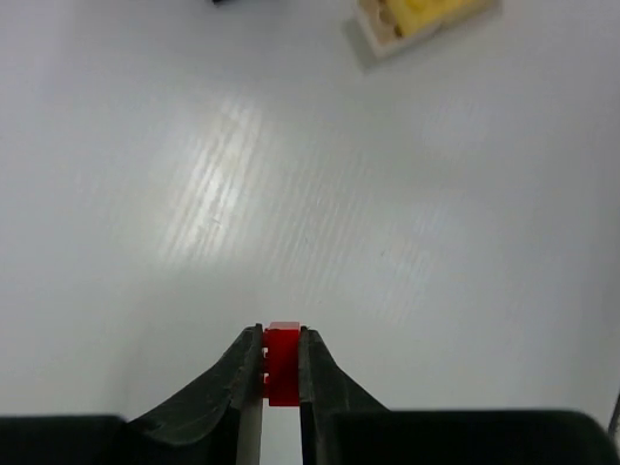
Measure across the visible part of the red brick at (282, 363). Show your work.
Actual span: about 2.3 cm
Opposite edges: (282, 323), (282, 405)
Span in pixels = 405 - 323 = 82 px
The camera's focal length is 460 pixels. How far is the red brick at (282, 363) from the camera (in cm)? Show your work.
Depth = focal length * actual span / span in pixels = 460 * 2.3 / 82 = 12.9 cm
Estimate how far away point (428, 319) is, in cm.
28.3
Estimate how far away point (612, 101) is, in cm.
31.0
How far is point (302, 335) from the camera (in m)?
0.136
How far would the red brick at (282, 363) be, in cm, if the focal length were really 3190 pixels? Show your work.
Depth = focal length * actual span / span in pixels = 3190 * 2.3 / 82 = 89.5 cm
